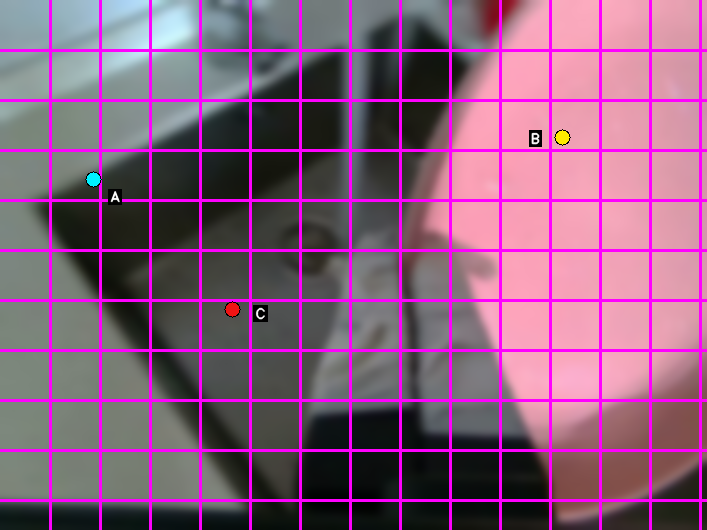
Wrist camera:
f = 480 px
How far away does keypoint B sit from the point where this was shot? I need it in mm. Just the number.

145

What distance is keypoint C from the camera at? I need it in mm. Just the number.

639

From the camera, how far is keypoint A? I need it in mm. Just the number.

464

